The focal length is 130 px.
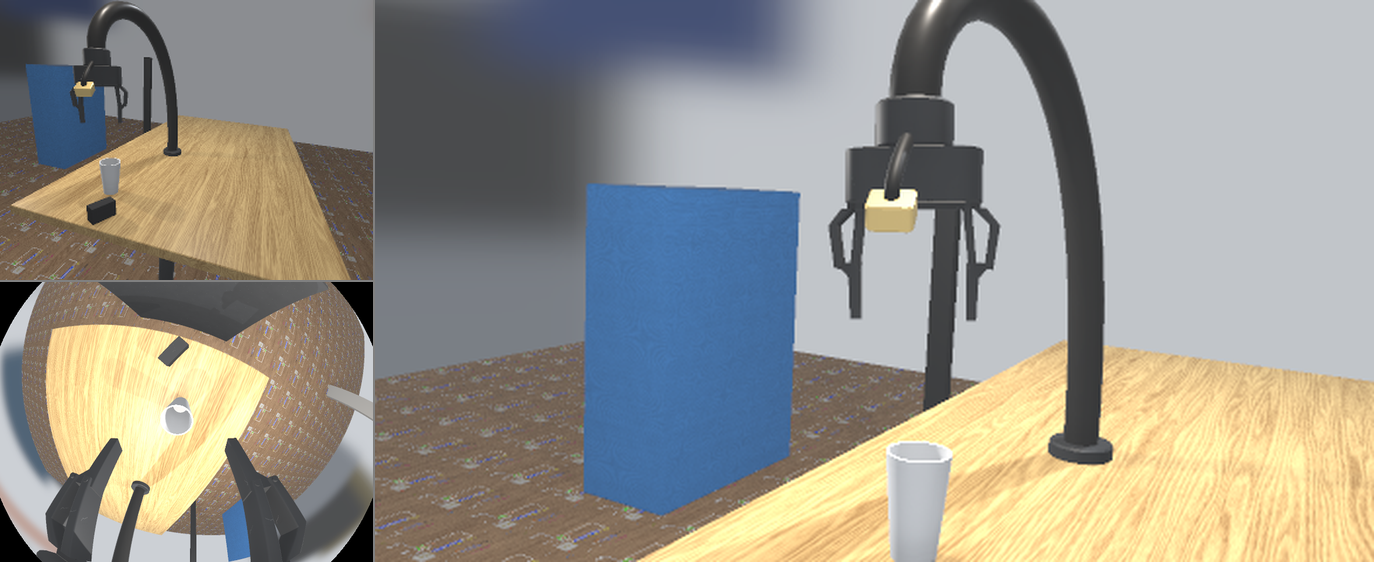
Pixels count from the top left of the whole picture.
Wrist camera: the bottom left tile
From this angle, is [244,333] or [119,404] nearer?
[119,404]

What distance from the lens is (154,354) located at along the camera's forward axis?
291 mm

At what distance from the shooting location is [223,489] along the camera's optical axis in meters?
1.895

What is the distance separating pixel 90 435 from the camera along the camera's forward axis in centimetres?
40.5

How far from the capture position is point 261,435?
4.707ft

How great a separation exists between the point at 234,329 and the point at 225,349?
380 millimetres

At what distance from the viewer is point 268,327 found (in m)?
0.887

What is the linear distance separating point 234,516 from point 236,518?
77 millimetres

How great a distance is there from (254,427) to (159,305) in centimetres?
158.4

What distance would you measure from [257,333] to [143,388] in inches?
53.78

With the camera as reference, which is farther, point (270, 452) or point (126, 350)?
point (270, 452)

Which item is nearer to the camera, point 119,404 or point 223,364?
point 223,364

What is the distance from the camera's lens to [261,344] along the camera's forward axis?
99.1 centimetres

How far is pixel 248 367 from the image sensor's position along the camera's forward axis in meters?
0.296

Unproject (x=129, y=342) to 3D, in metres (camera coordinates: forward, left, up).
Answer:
(0.274, 0.158, 0.221)

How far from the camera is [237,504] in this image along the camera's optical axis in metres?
2.053

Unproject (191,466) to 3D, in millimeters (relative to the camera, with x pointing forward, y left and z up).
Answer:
(442, -18, -164)
